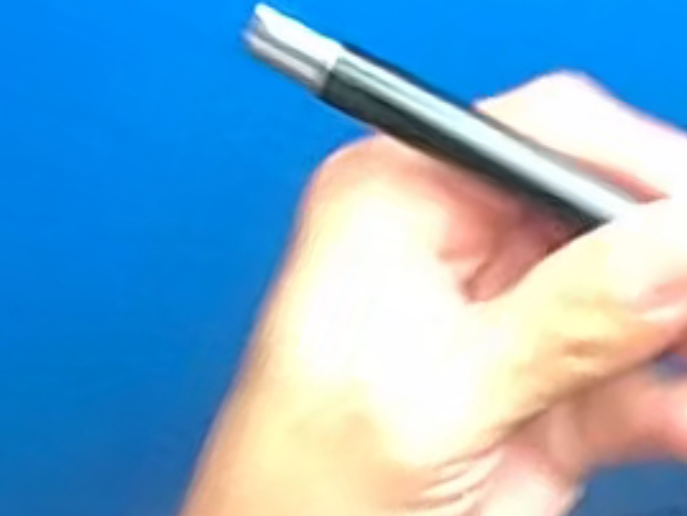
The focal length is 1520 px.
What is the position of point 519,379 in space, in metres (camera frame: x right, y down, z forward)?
(0.027, 0.019, 0.235)

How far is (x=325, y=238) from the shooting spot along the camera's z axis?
0.262m

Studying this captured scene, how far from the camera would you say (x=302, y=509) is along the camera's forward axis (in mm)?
246

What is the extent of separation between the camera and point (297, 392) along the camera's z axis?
24.9 cm

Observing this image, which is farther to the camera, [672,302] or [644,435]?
[644,435]

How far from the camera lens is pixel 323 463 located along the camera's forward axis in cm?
24.3

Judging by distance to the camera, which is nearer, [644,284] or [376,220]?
[644,284]

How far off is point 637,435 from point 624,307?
0.113 feet

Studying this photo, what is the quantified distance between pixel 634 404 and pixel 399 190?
0.054 metres

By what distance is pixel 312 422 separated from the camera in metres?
0.245

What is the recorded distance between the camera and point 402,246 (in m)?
0.257

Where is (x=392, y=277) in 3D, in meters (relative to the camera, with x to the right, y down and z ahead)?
(0.008, 0.003, 0.254)

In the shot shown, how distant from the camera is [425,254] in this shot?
0.258m

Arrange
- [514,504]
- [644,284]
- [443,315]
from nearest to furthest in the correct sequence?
[644,284] < [443,315] < [514,504]

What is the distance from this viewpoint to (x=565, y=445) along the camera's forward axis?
0.274 metres

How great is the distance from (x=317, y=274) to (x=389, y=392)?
0.094 feet

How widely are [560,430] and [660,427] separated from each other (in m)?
0.027

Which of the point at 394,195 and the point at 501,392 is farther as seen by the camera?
the point at 394,195

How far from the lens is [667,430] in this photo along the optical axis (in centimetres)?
24.7

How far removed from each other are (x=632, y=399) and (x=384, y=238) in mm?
50

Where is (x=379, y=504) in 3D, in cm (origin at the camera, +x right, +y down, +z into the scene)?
(0.6, 3.9, 24.0)

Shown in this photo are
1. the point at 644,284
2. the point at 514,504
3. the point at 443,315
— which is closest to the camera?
the point at 644,284
